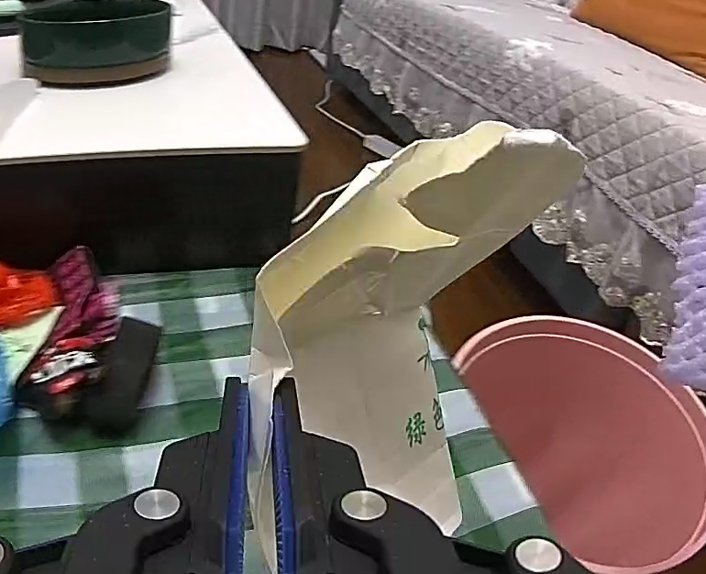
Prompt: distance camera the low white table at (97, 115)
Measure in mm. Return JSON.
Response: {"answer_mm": 360}

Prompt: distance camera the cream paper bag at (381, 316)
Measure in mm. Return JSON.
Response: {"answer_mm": 153}

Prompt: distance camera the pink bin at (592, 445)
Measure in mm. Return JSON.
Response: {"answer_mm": 506}

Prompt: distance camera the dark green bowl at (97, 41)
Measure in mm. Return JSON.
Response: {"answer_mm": 386}

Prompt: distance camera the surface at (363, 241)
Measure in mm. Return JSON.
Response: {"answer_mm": 119}

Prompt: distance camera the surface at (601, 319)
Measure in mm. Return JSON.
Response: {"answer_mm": 804}

